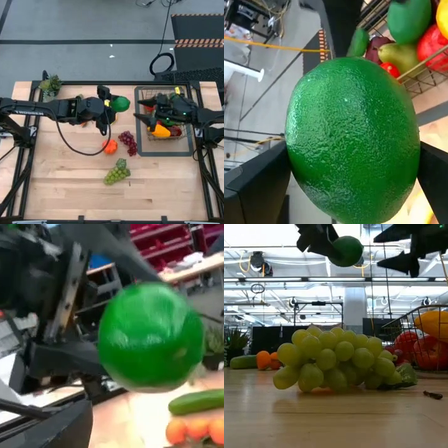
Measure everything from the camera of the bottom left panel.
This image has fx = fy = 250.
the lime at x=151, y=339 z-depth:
4.9 inches
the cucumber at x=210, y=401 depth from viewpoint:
19.6 inches
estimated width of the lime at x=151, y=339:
2.4 inches
